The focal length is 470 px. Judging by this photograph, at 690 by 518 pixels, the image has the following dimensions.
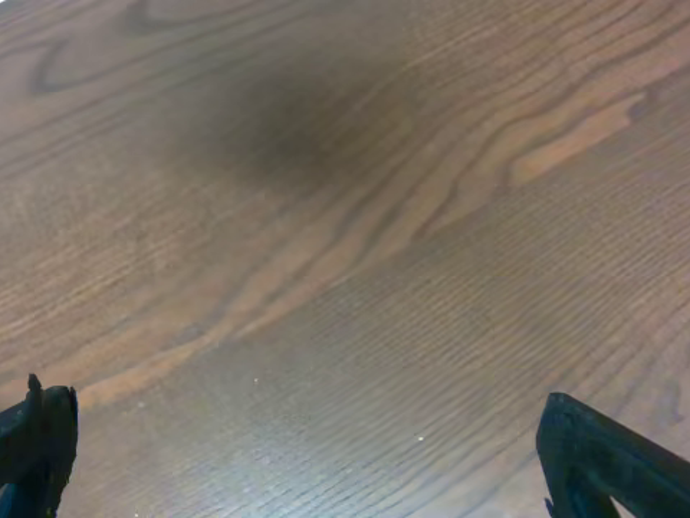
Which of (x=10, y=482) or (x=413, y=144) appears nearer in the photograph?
(x=10, y=482)

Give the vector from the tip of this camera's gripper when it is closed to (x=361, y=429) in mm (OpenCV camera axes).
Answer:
(18, 77, 211)

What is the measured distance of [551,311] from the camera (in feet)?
1.06

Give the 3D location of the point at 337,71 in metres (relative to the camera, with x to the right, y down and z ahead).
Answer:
(-0.007, -0.144, 0.358)

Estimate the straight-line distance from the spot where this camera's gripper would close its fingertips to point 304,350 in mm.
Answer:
223

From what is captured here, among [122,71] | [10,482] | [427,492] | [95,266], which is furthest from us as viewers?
[122,71]

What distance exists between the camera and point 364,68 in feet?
1.18

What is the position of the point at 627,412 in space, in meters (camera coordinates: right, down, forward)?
(0.179, 0.098, 0.311)

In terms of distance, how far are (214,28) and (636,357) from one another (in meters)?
0.39

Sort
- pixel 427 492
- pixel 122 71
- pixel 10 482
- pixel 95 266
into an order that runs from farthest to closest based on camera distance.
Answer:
pixel 122 71
pixel 95 266
pixel 427 492
pixel 10 482

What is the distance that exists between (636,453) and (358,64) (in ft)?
1.12

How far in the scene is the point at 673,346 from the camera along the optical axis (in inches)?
12.61

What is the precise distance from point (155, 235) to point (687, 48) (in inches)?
16.38

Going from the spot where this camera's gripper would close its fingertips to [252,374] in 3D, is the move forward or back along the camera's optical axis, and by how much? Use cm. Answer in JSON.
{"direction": "forward", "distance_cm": 21.7}

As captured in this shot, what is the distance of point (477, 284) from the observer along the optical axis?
0.33 meters

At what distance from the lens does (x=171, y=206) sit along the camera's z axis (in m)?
0.34

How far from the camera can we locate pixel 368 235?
1.089 feet

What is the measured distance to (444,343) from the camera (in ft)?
1.04

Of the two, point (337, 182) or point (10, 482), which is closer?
point (10, 482)

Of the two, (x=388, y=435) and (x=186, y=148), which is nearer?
(x=388, y=435)

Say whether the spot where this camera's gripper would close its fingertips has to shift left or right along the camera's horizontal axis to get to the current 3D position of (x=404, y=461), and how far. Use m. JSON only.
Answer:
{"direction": "right", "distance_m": 0.046}

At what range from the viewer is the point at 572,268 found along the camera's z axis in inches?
12.97

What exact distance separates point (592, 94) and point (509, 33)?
7.7 centimetres

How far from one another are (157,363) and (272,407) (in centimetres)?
8.5

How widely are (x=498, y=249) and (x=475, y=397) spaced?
10.1cm

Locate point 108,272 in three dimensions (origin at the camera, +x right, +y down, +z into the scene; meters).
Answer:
(-0.171, 0.010, 0.324)

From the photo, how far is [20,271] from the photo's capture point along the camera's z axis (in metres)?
0.32
